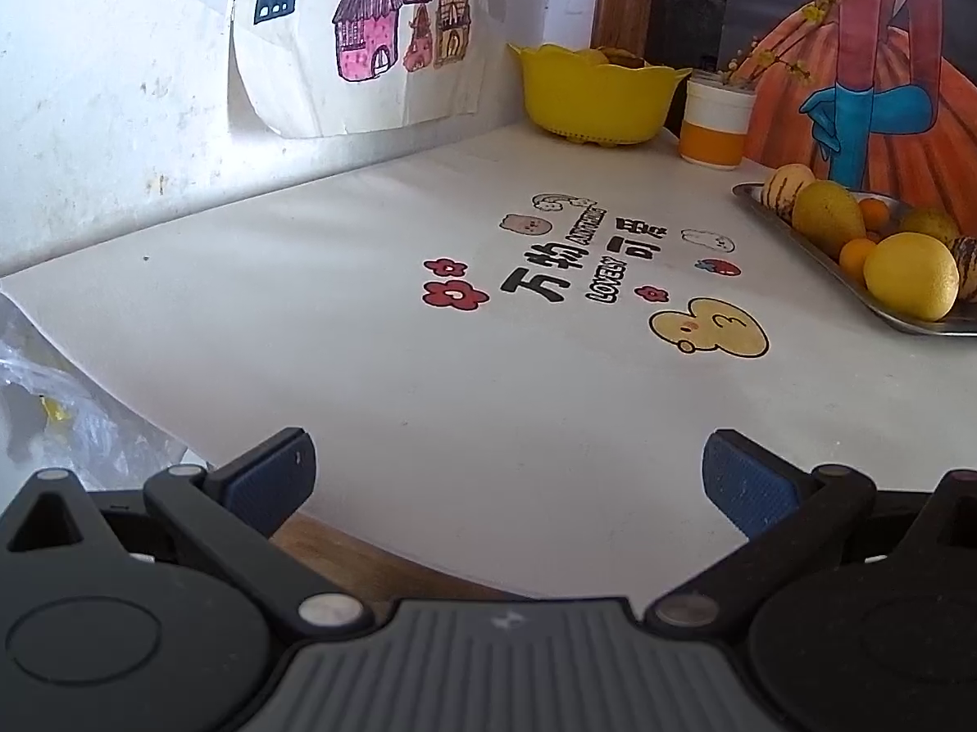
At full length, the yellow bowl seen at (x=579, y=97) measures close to 16.4 centimeters.
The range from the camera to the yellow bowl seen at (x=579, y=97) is 62.1 centimeters.
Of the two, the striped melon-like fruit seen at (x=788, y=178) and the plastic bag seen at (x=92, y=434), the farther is the striped melon-like fruit.
